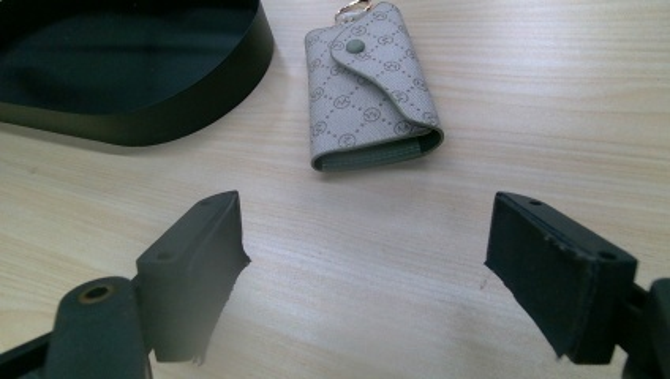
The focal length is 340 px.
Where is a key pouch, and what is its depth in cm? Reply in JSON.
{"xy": [372, 89], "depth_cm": 17.4}
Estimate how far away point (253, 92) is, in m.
0.226
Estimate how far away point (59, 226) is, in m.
0.195
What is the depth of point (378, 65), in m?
0.177
